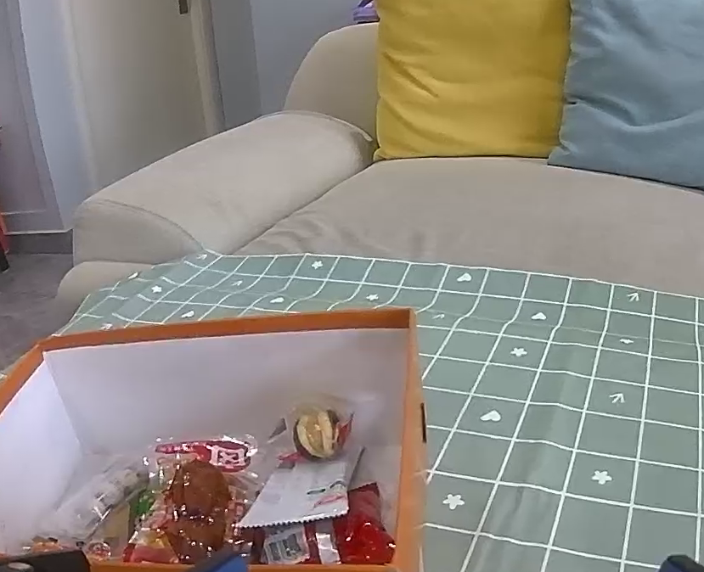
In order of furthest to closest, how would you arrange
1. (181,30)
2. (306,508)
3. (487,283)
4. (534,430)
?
(181,30) → (487,283) → (534,430) → (306,508)

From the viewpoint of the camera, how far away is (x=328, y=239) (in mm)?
855

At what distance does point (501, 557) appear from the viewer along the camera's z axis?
35.5cm

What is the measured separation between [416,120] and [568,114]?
0.29m

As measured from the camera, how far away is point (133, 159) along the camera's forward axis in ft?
8.59

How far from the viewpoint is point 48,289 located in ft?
6.66

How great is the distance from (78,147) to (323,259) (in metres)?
1.91

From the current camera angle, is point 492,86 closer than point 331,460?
No

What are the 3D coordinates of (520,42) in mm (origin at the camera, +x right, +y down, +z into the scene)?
(284, -452, 1075)

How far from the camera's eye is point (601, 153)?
986mm

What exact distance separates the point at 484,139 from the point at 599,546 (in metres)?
0.90

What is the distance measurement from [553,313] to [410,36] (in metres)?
0.76

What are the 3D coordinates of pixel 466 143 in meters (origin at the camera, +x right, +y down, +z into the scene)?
(0.203, -0.269, 1.151)

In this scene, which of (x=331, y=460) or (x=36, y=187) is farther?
(x=36, y=187)

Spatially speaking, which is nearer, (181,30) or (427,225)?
(427,225)

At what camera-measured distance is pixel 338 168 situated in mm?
1211

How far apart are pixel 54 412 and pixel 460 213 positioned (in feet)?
1.96

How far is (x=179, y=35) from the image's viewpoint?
2.79 m

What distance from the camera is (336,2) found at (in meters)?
1.52

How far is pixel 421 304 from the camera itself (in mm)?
669

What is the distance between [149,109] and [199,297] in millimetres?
2224

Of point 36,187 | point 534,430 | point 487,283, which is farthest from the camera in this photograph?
point 36,187

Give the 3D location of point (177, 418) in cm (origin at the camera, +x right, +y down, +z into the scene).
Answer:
(-13.5, 9.6, 46.8)
